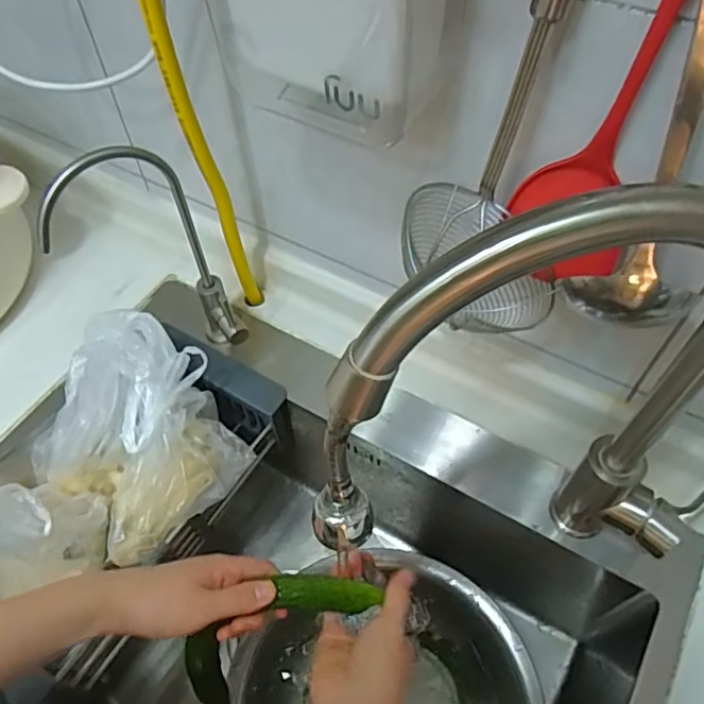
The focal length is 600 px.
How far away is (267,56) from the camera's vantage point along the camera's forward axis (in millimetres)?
411

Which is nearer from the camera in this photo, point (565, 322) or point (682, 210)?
point (682, 210)

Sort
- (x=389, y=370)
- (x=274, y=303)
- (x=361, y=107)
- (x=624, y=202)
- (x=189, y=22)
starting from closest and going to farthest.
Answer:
(x=624, y=202)
(x=389, y=370)
(x=361, y=107)
(x=189, y=22)
(x=274, y=303)

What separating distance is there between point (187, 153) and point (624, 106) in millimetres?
474

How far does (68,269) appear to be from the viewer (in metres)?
0.744

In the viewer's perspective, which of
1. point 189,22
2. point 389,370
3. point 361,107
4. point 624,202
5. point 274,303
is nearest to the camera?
point 624,202

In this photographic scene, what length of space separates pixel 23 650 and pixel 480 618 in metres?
0.408

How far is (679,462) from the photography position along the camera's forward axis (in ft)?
1.849

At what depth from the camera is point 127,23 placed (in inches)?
25.06

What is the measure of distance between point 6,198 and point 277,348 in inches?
12.84

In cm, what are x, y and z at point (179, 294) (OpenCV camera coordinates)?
(-20.9, -6.9, 72.5)

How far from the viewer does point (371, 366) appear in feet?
0.908

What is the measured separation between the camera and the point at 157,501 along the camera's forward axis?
1.831 ft

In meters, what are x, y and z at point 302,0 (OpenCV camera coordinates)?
(-0.029, -0.204, 0.356)

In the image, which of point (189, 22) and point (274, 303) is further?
point (274, 303)

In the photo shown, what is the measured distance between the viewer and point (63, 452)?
57.5 cm

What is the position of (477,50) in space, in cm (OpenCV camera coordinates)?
(8.5, -20.4, 41.5)

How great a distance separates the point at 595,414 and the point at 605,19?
34.3cm

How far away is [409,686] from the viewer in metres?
0.606

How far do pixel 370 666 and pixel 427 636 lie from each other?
272 mm

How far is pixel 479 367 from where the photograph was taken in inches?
24.04

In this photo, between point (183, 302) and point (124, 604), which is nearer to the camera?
point (124, 604)

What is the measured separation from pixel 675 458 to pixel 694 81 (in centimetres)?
36.2
